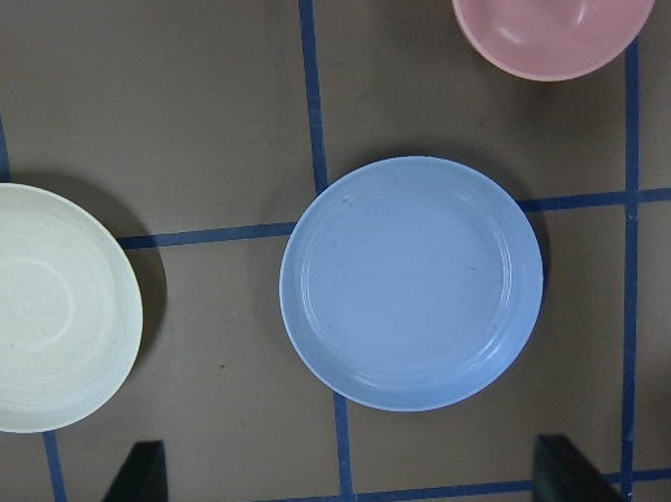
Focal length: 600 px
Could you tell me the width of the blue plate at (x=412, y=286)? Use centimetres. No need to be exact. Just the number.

20

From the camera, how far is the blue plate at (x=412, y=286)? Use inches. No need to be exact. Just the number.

19

